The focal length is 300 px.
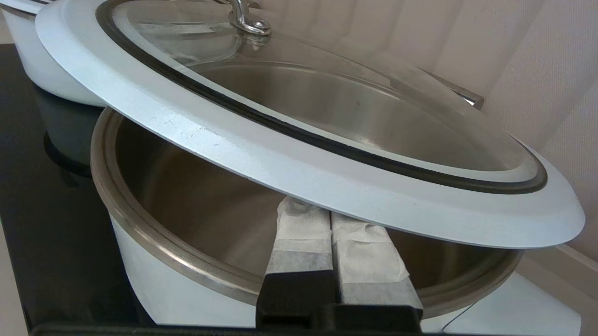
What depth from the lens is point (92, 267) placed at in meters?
0.226

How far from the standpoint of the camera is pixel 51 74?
1.225ft

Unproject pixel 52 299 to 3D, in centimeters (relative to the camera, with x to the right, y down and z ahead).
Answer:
(-16.9, 8.9, 20.2)

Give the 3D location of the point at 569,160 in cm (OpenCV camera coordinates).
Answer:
(27.5, -0.9, 30.4)

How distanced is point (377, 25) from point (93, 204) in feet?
1.373

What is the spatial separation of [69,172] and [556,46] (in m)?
0.505

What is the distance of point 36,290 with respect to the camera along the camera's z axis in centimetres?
20.5

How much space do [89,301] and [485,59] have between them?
441 millimetres

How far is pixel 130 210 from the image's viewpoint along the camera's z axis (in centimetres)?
12.8

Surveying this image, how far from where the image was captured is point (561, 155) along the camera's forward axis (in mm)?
307

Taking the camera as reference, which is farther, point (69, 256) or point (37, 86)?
point (37, 86)

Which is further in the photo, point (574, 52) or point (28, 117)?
point (28, 117)

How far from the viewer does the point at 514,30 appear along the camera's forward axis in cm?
31.7

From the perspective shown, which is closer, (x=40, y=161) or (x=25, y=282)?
(x=25, y=282)

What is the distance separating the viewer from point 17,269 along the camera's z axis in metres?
0.216

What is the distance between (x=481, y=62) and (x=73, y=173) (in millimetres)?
462

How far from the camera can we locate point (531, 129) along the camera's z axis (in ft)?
1.056

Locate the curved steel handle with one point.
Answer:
(247, 19)
